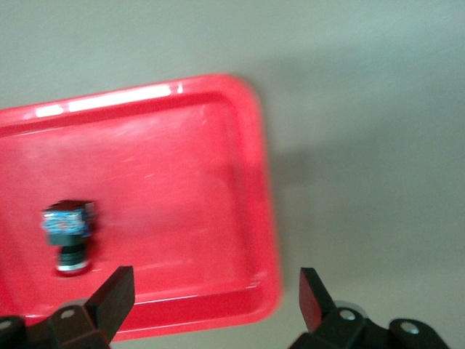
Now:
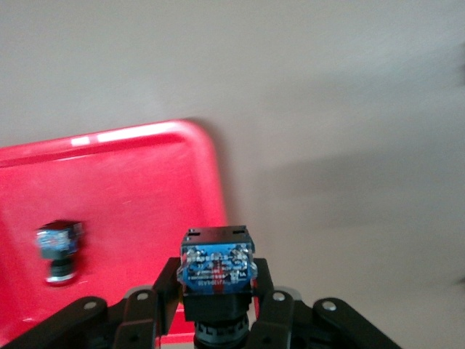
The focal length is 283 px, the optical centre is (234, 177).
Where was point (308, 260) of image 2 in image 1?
[353, 234]
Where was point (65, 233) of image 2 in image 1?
[78, 214]
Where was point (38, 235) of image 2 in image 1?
[44, 218]
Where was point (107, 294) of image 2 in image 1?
hidden
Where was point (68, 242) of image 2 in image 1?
[81, 225]
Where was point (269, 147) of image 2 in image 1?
[318, 107]
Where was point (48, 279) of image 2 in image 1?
[57, 269]
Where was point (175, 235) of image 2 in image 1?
[207, 212]
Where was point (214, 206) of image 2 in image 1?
[258, 177]
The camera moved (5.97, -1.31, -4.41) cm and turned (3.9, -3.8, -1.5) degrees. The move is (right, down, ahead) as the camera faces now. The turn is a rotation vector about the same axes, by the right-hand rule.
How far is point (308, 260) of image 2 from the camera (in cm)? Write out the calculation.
Match in image 1: (353, 234)
Lens distortion: small
Without the rotation = (353, 234) rotated by (-3.9, 3.8, 1.5) degrees = (376, 260)
Parallax in x = 376 - 308 = 68 px
Pixels from centre = 376 - 234 = 142 px
Depth = (focal length × move right - pixels from centre × move ahead) / parallax = (283 × 5.97 - 142 × (-4.41)) / 68 = (1689.51 - (-626.22)) / 68 = 2315.73 / 68 = 34.1 cm
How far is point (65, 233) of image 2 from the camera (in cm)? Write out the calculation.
Match in image 1: (78, 214)
Lens distortion: small
Without the rotation = (78, 214) rotated by (-3.9, 3.8, 1.5) degrees = (99, 228)
Parallax in x = 99 - 65 = 34 px
Pixels from centre = 99 - 234 = -135 px
Depth = (focal length × move right - pixels from centre × move ahead) / parallax = (283 × 5.97 - (-135) × (-4.41)) / 34 = (1689.51 - 595.35) / 34 = 1094.16 / 34 = 32.2 cm
